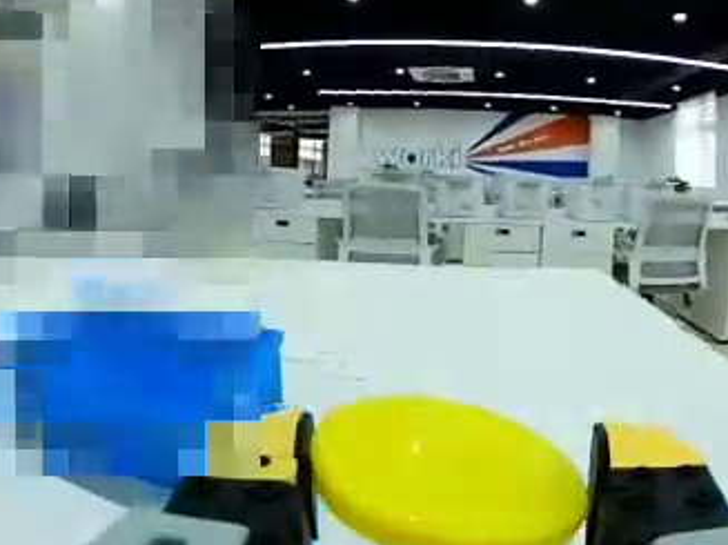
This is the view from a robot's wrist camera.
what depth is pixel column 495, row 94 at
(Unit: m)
4.81
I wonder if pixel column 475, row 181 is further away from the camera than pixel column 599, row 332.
yes
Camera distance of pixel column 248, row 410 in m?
0.33
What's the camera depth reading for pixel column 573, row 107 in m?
4.70
